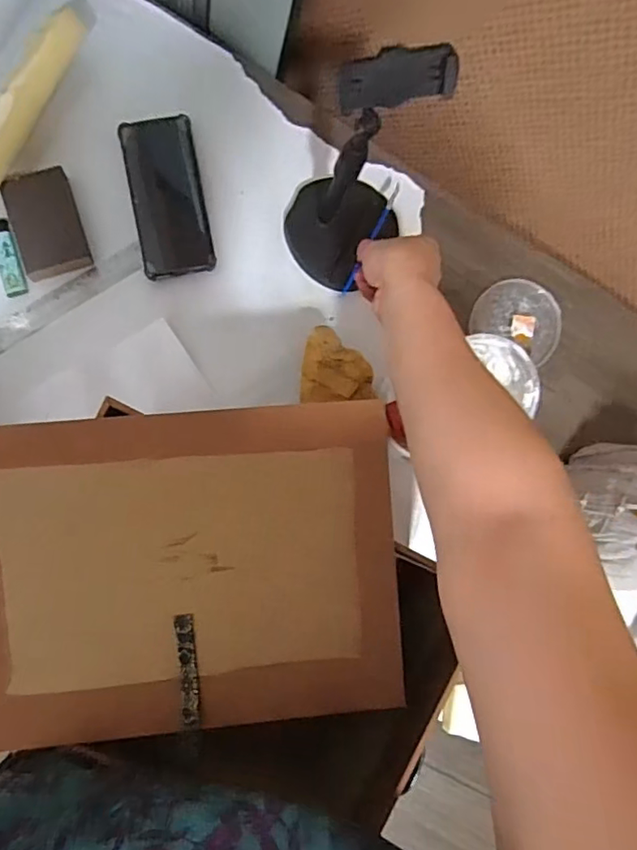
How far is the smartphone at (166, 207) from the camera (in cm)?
59.8
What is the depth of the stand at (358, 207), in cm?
49.5
